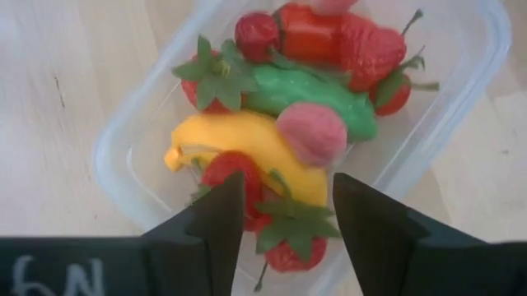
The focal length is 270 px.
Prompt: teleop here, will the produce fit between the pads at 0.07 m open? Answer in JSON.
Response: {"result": true}

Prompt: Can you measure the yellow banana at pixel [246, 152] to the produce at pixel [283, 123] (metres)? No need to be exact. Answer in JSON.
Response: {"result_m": 0.02}

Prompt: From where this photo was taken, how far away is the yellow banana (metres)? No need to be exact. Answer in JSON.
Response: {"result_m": 0.13}

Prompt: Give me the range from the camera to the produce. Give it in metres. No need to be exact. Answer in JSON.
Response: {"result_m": 0.12}

